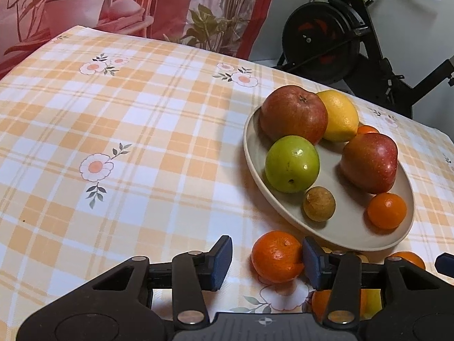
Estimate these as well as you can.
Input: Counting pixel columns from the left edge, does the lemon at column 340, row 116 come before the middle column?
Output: No.
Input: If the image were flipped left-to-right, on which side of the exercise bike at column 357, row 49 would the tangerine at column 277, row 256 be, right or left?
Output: Right.
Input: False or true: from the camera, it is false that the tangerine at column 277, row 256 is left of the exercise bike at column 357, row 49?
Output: False.
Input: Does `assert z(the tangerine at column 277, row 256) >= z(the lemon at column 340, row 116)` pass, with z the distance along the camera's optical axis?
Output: No.
